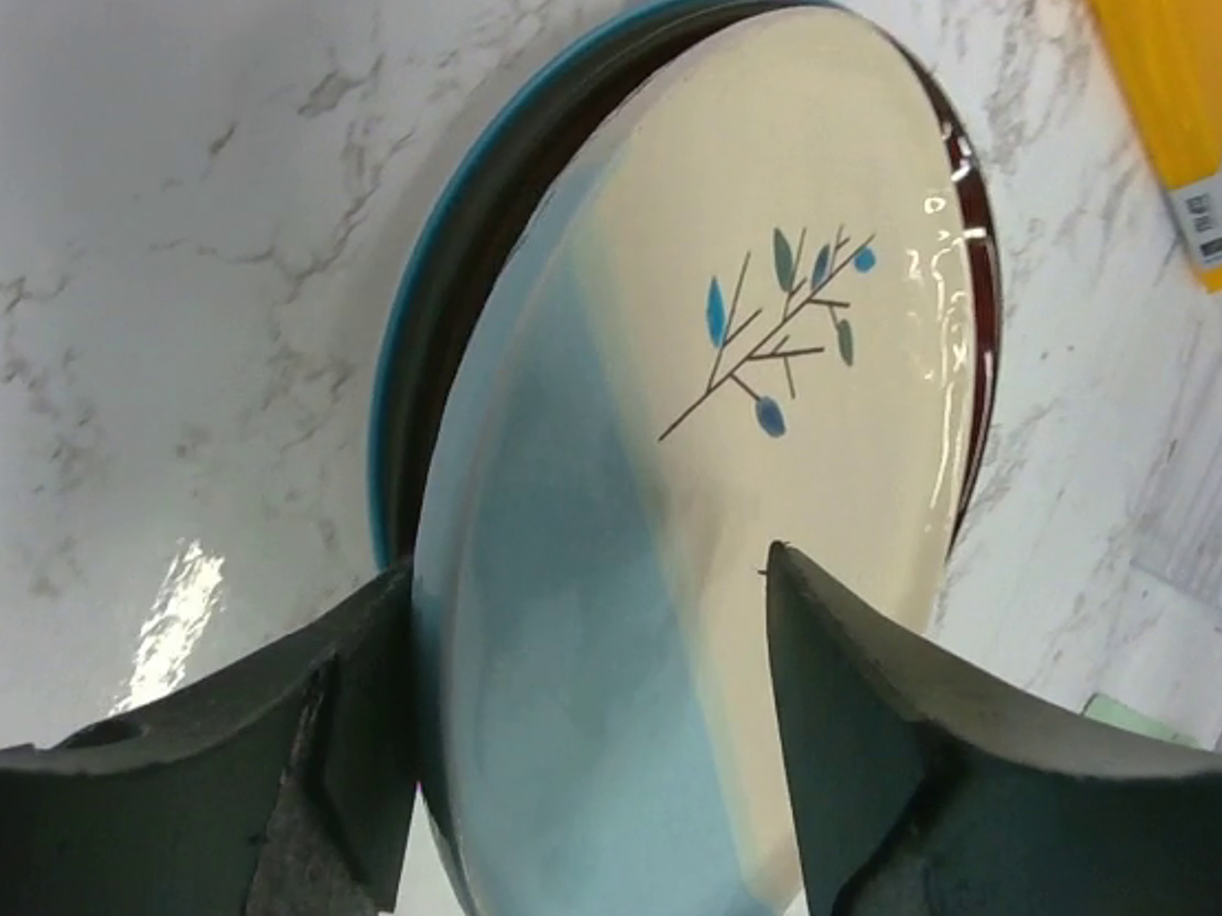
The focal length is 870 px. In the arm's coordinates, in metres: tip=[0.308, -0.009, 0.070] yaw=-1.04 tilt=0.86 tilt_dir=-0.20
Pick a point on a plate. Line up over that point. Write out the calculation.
Plate: at (718, 360)
Spot straight below the gripper: (593, 564)
Offset right in the image ≈ 0.038 m
Offset up in the image ≈ 0.031 m
Image right, in the arm's axes = (cos(yaw), sin(yaw)) = (cos(-1.04), sin(-1.04)) = (0.506, -0.862)
Image up, in the arm's axes = (-sin(yaw), cos(yaw)) = (0.862, 0.506)
Move = offset right · image right + offset up · image up = 0.038 · (0.506, -0.862) + 0.031 · (0.862, 0.506) = (0.046, -0.017) m
New position = tip + move = (0.308, -0.009) + (0.046, -0.017) = (0.354, -0.026) m
Length of the move = √(0.046² + (-0.017)²) = 0.049 m
Already lined up (within 0.02 m)? 0.049 ≥ 0.02, so no
